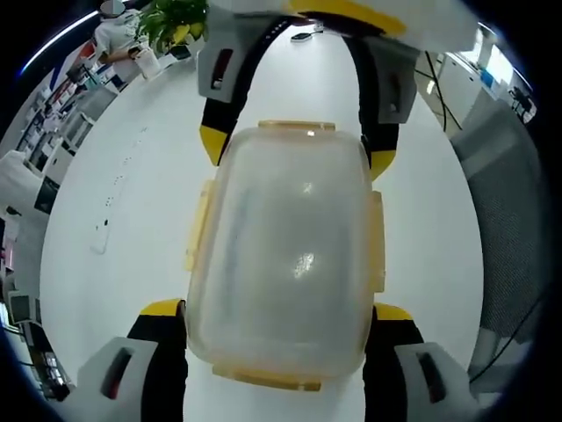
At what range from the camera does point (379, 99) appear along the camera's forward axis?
77mm

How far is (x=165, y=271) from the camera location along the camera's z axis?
0.175 meters

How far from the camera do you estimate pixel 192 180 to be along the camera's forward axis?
214mm

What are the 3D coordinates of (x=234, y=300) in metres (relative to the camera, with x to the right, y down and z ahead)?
(-0.033, 0.063, 0.129)

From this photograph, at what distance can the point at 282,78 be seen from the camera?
0.948 feet

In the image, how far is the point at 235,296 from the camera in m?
0.131

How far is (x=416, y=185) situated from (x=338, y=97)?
0.622 ft

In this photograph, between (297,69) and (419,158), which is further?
(297,69)

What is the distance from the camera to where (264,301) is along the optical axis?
0.128m

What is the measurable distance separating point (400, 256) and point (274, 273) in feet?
0.423

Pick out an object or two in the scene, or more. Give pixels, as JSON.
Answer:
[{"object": "container", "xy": [285, 255]}]

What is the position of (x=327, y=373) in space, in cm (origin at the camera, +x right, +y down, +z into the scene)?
(3.6, 11.2, 9.6)

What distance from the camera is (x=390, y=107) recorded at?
80mm

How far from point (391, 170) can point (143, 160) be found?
1.238 ft

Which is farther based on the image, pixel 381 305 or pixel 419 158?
pixel 419 158

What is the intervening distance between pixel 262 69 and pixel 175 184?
12.39 inches

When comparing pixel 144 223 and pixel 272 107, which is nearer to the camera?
pixel 144 223

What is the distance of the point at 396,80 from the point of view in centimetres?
6.4
